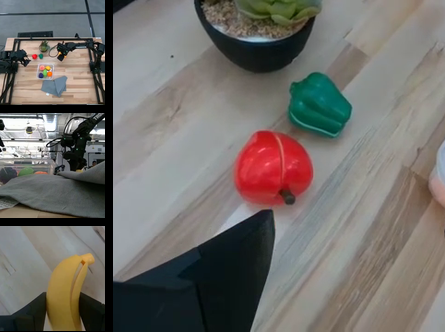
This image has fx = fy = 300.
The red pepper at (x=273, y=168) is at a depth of 0.22 metres.
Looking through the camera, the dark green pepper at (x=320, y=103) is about 0.25 metres away.
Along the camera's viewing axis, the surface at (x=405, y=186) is 0.26 metres out.
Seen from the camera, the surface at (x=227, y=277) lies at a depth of 0.07 metres.
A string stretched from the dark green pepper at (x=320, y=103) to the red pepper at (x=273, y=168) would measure 0.07 metres.
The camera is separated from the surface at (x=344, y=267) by 0.24 metres.
